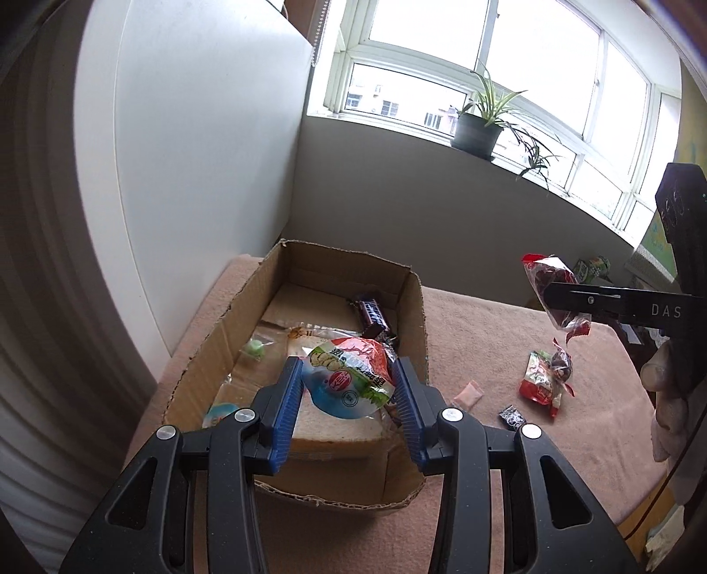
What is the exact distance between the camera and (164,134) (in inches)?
6.12

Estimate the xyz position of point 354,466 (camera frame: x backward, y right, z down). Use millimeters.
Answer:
(-185, 5, 137)

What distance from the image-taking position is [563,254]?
811 millimetres

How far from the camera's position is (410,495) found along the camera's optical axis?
0.126 m

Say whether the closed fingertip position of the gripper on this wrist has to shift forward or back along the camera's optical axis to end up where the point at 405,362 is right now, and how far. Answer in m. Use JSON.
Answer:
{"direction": "back", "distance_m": 0.023}

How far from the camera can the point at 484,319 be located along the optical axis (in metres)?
0.372

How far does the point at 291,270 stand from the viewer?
340mm

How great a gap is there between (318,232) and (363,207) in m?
0.162

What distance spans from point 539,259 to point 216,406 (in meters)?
0.286

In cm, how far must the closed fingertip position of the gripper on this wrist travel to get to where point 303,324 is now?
17.4

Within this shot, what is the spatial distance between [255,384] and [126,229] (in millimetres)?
171

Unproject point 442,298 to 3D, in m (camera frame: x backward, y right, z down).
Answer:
(-0.393, 0.141, 0.008)

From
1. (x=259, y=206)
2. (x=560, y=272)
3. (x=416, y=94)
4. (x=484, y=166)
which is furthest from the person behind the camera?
(x=416, y=94)

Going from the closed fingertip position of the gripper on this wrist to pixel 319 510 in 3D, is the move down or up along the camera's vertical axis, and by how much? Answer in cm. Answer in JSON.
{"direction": "down", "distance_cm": 12.6}

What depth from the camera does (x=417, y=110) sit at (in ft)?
3.949

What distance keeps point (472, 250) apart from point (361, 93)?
3.402 feet

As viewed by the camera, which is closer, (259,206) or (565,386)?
(565,386)

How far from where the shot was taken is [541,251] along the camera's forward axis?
2.677 ft

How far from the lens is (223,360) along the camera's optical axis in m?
0.216

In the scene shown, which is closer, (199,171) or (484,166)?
(199,171)

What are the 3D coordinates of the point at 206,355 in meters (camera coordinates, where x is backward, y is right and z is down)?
(-0.185, -0.109, 0.048)

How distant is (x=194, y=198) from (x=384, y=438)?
0.287 meters

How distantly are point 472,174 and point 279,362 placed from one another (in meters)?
0.739

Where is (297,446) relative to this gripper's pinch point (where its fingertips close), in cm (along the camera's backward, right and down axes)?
(-3.4, -3.5, 7.2)

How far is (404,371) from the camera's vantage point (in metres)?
0.101

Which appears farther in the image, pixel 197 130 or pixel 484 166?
pixel 484 166

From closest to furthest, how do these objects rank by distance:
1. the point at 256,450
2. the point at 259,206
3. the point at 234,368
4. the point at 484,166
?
the point at 256,450 → the point at 234,368 → the point at 259,206 → the point at 484,166
